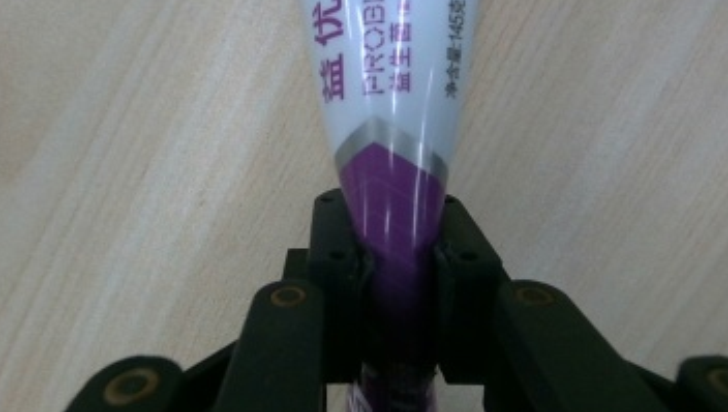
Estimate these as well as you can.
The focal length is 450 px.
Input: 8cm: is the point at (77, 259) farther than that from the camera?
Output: yes
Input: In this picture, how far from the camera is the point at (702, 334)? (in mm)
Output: approximately 122mm
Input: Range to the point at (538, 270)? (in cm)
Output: approximately 11.8cm
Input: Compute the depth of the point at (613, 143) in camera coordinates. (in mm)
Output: approximately 112mm
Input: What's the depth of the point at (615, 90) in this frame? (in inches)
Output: approximately 4.3in
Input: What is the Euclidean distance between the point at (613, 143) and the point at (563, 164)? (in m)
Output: approximately 0.013m
